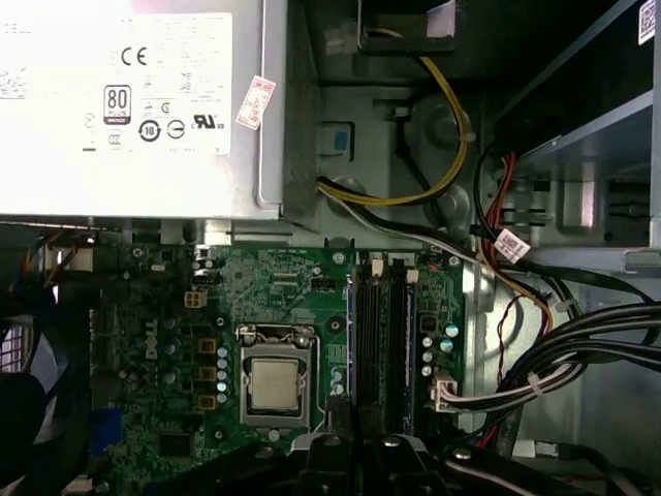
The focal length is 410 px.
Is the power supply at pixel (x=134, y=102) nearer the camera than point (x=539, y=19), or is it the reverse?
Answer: The power supply at pixel (x=134, y=102) sits closer.
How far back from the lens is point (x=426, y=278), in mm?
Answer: It's roughly 258 millimeters from the lens.
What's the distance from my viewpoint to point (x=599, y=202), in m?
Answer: It's 0.258 meters away.
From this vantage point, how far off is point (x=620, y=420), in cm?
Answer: Close to 26.9 centimeters.
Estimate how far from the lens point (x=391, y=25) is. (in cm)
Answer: I'd estimate 12.6 centimeters.
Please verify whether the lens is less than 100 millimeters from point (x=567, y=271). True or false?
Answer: False
